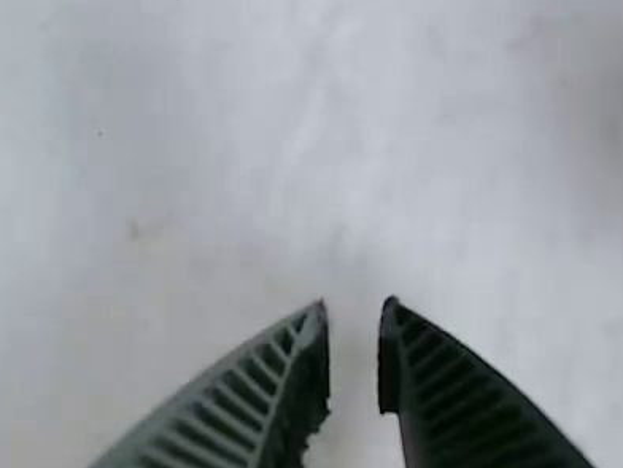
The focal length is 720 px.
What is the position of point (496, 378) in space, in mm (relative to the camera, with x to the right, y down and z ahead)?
(27, 21, 106)

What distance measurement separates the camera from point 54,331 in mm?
180

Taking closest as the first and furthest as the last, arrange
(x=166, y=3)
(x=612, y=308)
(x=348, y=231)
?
(x=612, y=308) < (x=348, y=231) < (x=166, y=3)

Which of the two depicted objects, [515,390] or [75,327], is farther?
[75,327]

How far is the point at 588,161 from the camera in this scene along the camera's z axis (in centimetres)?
14.8

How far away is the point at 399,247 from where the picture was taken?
0.157 metres

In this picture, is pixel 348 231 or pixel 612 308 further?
pixel 348 231

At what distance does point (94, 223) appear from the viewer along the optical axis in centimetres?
18.2

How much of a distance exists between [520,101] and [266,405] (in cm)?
8.9

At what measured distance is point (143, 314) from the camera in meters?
0.174

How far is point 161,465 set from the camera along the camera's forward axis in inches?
3.76

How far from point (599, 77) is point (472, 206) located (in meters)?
0.039

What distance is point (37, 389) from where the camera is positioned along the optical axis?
179mm

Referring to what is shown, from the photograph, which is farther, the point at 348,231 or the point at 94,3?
the point at 94,3

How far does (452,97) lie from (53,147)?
0.103 meters

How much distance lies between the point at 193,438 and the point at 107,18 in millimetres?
131

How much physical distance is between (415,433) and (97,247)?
10.8 cm

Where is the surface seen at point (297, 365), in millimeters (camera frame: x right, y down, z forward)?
(-2, 21, 115)

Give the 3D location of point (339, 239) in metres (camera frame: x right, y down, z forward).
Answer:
(0.006, 0.001, 0.162)

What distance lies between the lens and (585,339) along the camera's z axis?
0.142m

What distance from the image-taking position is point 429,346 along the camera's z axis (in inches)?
4.55

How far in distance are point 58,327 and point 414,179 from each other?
0.093 metres

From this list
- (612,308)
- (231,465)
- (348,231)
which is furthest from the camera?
(348,231)
